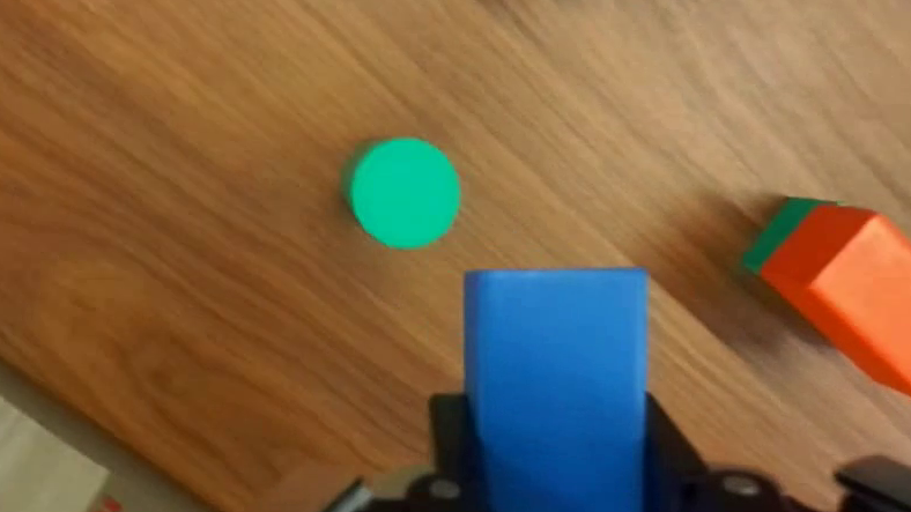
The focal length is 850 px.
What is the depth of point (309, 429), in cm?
32.0
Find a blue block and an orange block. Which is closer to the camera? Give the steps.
Blue block: at (556, 320), depth ≈ 15.1 cm
Orange block: at (850, 271), depth ≈ 25.7 cm
Comparison: 15.1 < 25.7
Answer: blue block
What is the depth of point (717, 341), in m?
0.328
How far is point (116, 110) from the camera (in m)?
0.284
